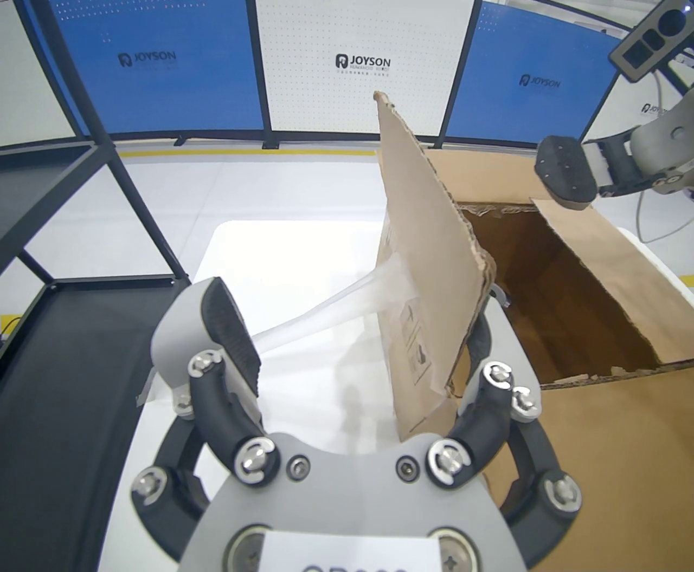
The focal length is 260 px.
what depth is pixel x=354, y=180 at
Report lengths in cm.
185.4
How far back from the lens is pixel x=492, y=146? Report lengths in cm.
233.6
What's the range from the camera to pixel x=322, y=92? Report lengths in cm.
188.9
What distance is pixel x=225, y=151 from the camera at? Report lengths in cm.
203.7
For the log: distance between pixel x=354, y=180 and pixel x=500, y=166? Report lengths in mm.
1609
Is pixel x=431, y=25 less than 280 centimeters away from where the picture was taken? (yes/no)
Yes.
